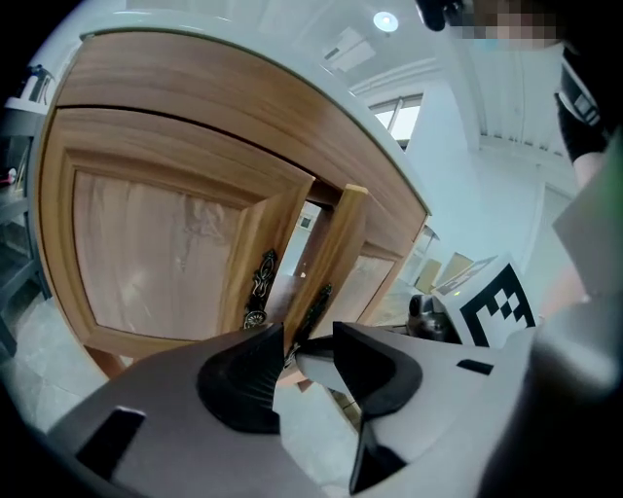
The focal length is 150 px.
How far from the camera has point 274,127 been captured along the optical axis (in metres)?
0.091

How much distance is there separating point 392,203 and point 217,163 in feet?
0.701

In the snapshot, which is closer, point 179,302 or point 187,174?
point 187,174

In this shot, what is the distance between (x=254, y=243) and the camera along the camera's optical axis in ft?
0.422

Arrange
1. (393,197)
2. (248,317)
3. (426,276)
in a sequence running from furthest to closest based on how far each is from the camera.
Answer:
(426,276) > (393,197) > (248,317)

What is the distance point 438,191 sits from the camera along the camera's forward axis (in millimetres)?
1701

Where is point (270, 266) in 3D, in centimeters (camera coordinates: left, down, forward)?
(4.0, 1.6, 14.3)

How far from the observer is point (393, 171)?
0.165m

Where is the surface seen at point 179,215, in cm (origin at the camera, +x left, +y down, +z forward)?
(10.3, -2.8, 9.1)

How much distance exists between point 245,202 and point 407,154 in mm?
3241

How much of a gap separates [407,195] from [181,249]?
0.293m

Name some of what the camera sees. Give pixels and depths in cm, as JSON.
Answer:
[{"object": "ornate black handle", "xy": [259, 284], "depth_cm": 14.3}]

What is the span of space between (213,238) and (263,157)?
0.258 ft

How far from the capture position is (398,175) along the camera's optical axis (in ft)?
0.561

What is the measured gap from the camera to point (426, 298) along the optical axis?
0.111 m

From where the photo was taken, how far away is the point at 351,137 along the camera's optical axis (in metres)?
0.121

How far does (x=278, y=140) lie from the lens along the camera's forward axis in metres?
0.098
